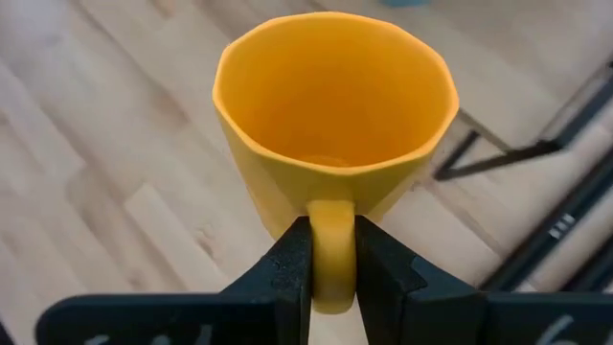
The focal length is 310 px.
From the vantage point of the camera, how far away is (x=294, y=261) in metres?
0.072

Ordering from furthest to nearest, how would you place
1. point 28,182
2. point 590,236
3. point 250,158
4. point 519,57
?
point 28,182 → point 519,57 → point 590,236 → point 250,158

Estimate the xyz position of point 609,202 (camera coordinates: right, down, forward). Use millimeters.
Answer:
(320, 28, 321)

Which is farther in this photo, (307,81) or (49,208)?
(49,208)

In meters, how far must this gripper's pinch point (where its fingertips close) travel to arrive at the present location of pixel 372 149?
0.075

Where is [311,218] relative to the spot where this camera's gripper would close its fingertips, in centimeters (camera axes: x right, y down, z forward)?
(-0.8, -0.5, -1.1)

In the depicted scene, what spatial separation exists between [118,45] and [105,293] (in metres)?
0.331

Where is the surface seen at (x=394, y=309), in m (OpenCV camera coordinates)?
(0.020, 0.029, 0.067)

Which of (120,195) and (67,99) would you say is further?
(67,99)

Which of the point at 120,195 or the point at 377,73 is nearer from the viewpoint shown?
the point at 377,73

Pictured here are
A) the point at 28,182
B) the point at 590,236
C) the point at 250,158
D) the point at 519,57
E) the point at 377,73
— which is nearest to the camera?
the point at 250,158

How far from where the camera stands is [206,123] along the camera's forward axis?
395mm

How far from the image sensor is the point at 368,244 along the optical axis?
3.28 inches

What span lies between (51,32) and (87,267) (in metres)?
0.347

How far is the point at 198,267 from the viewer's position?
36.2 cm

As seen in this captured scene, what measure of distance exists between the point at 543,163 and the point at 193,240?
40.9 centimetres

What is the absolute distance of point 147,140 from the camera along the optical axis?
0.400m

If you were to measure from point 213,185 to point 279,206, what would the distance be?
0.923ft

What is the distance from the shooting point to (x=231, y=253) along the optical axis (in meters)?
0.361

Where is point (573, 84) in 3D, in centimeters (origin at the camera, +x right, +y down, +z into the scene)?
(31.1, -10.5, 35.4)

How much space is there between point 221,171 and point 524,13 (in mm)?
418

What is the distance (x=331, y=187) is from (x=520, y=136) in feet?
1.151

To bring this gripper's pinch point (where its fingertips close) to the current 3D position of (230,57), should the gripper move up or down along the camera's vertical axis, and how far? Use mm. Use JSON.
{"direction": "up", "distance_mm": 65}

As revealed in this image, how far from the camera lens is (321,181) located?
0.096 metres

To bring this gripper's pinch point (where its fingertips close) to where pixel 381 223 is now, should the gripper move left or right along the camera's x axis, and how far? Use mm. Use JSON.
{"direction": "right", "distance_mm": 77}

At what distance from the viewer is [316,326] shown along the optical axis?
0.336 m

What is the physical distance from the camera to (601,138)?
0.341 metres
